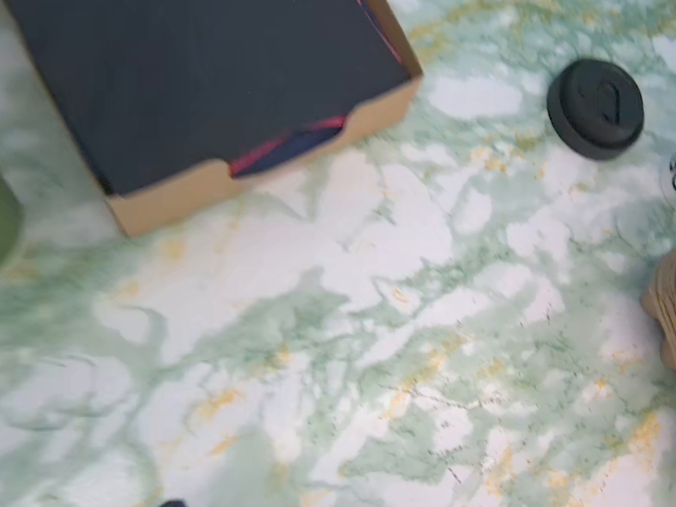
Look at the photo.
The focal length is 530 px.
The depth of the cardboard tray at <177, 198> is 33.4 centimeters.
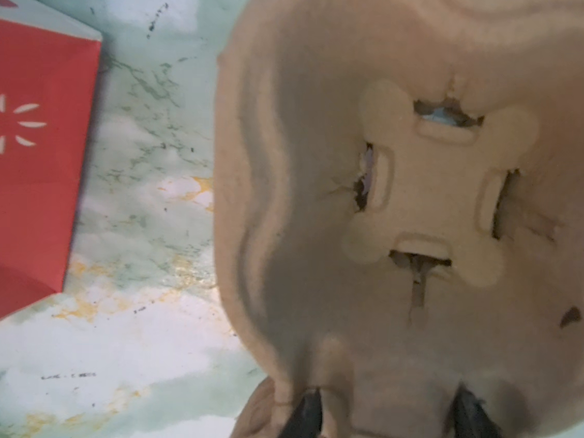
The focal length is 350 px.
The depth of the brown pulp cup carrier at <453, 181> is 11.2 centimeters.
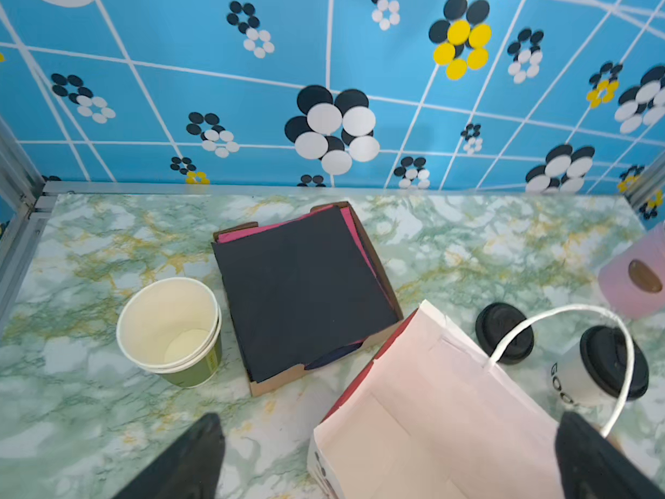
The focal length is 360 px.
The depth of the white cup at <567, 376> is 47.6 centimeters.
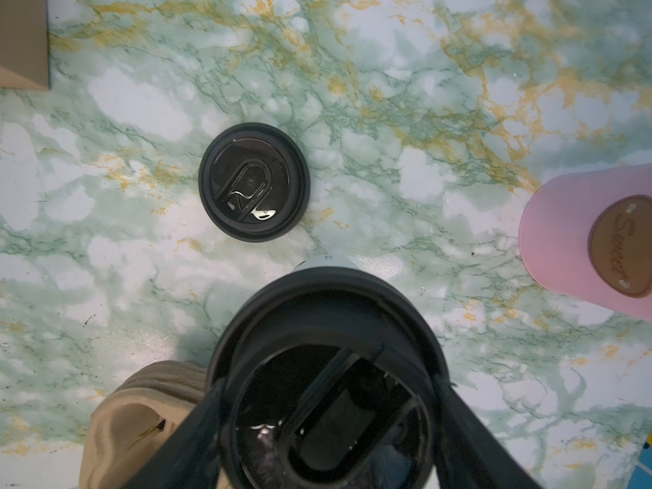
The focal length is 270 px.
The depth of the brown two-cup pulp carrier at <132, 415> is 18.4 centimeters.
